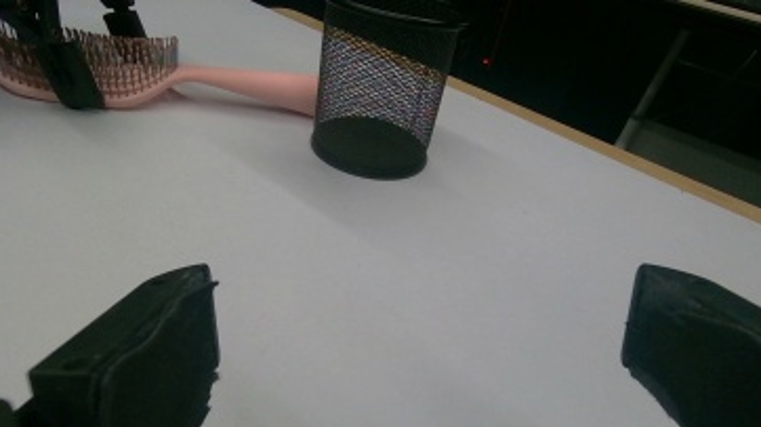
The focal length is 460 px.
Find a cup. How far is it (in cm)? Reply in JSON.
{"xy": [383, 89], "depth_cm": 26.8}
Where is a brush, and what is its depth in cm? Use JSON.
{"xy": [148, 64], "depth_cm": 31.7}
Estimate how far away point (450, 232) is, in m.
0.266
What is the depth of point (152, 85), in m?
0.314
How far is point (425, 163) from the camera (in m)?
0.321
